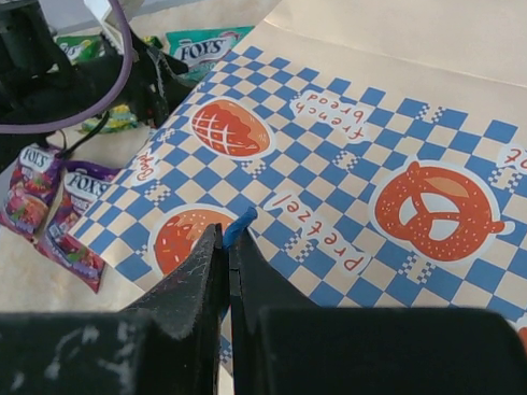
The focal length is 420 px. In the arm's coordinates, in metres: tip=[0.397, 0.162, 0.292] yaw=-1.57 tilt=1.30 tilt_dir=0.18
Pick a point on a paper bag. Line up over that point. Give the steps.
Paper bag: at (394, 117)
Where the gripper would land: (285, 253)
Gap right in the image: about 0.046 m
Gap up in the image: about 0.075 m
Image right, in the arm's axes = (cos(yaw), sin(yaw)) = (cos(-1.57), sin(-1.57)) = (0.001, -1.000)
Image up, in the arm's axes = (-sin(yaw), cos(yaw)) = (1.000, 0.001)
Move = gap right * image right + gap up * image up = 0.046 * (0.001, -1.000) + 0.075 * (1.000, 0.001) = (0.075, -0.046) m
New position = tip + move = (0.397, 0.162) + (0.075, -0.046) = (0.472, 0.116) m
Distance to move = sqrt(0.075^2 + (-0.046)^2) = 0.088 m
Lined up before moving (within 0.02 m)? 0.088 >= 0.02, so no
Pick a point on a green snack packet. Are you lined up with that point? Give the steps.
Green snack packet: at (200, 47)
Where the gripper would land: (285, 253)
Gap right in the image: about -0.203 m
Gap up in the image: about 0.323 m
Image right, in the arm's axes = (cos(yaw), sin(yaw)) = (cos(-1.57), sin(-1.57)) = (0.001, -1.000)
Image up, in the arm's axes = (-sin(yaw), cos(yaw)) = (1.000, 0.001)
Move = gap right * image right + gap up * image up = -0.203 * (0.001, -1.000) + 0.323 * (1.000, 0.001) = (0.323, 0.203) m
New position = tip + move = (0.397, 0.162) + (0.323, 0.203) = (0.720, 0.365) m
Distance to move = sqrt(0.323^2 + 0.203^2) = 0.381 m
Lined up (within 0.02 m)? 0.381 >= 0.02, so no
